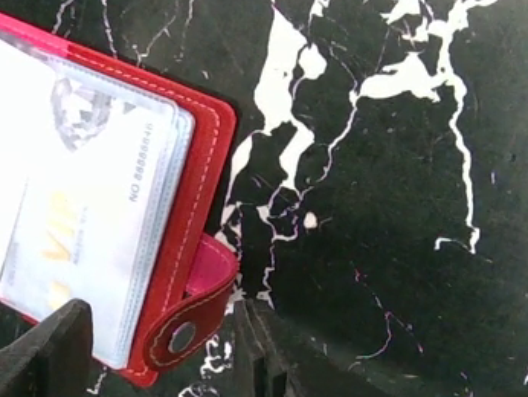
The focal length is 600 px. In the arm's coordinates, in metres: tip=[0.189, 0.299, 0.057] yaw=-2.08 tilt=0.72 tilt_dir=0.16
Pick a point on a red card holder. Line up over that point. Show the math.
Red card holder: pixel (197, 267)
Spot straight below the gripper: (218, 266)
Gap right in the image: about -0.008 m
Gap up in the image: about -0.004 m
Image right, in the arm's axes = (cos(yaw), sin(yaw)) = (cos(-2.08), sin(-2.08)) = (-0.487, -0.873)
Image up, in the arm's axes = (-sin(yaw), cos(yaw)) = (0.873, -0.487)
Move = gap right * image right + gap up * image up = -0.008 * (-0.487, -0.873) + (-0.004) * (0.873, -0.487) = (0.000, 0.009) m
Goal = tip + move = (0.189, 0.299) + (0.000, 0.009) = (0.189, 0.308) m
Distance to move = sqrt(0.000^2 + 0.009^2) = 0.009 m
Lined up before moving (within 0.02 m)? 0.009 < 0.02, so yes
